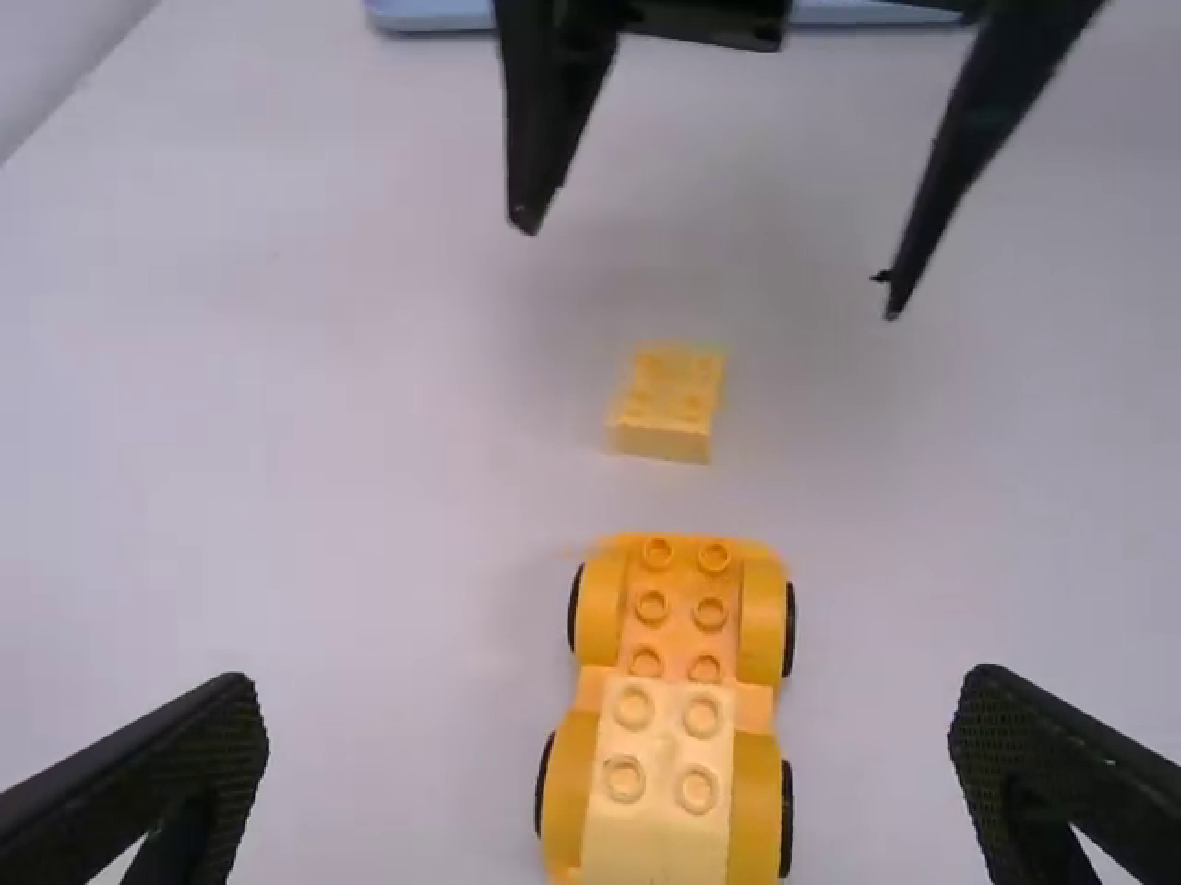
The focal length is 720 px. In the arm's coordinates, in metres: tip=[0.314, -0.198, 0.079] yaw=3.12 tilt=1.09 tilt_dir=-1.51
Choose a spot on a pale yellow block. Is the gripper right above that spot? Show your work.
Pale yellow block: pixel (659, 797)
Spot straight below the gripper: (669, 813)
Offset right in the image ≈ -0.002 m
Offset up in the image ≈ 0.004 m
Image right, in the arm's axes = (cos(yaw), sin(yaw)) = (cos(3.12), sin(3.12)) = (-1.000, 0.022)
Image up, in the arm's axes = (-sin(yaw), cos(yaw)) = (-0.022, -1.000)
Move = offset right × image right + offset up × image up = -0.002 × (-1.000, 0.022) + 0.004 × (-0.022, -1.000) = (0.002, -0.004) m
Goal = tip + move = (0.314, -0.198) + (0.002, -0.004) = (0.316, -0.202) m
Length of the move = √(0.002² + (-0.004)²) = 0.004 m
Lined up (within 0.02 m)? 0.004 < 0.02, so yes
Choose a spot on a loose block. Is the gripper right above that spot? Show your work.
Loose block: pixel (667, 401)
Spot straight below the gripper: (669, 813)
Offset right in the image ≈ 0.005 m
Offset up in the image ≈ 0.133 m
Image right, in the arm's axes = (cos(yaw), sin(yaw)) = (cos(3.12), sin(3.12)) = (-1.000, 0.022)
Image up, in the arm's axes = (-sin(yaw), cos(yaw)) = (-0.022, -1.000)
Move = offset right × image right + offset up × image up = 0.005 × (-1.000, 0.022) + 0.133 × (-0.022, -1.000) = (-0.008, -0.133) m
Goal = tip + move = (0.314, -0.198) + (-0.008, -0.133) = (0.306, -0.331) m
Length of the move = √((-0.008)² + (-0.133)²) = 0.133 m
Lined up (within 0.02 m)? 0.133 ≥ 0.02, so no
